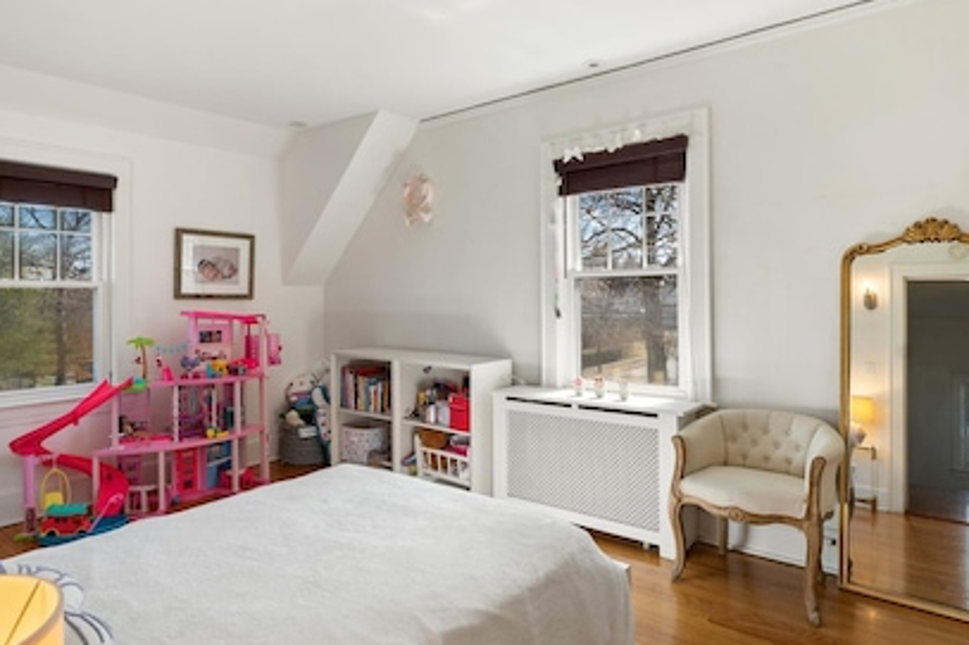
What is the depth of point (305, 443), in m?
4.691
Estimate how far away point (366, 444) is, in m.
4.375
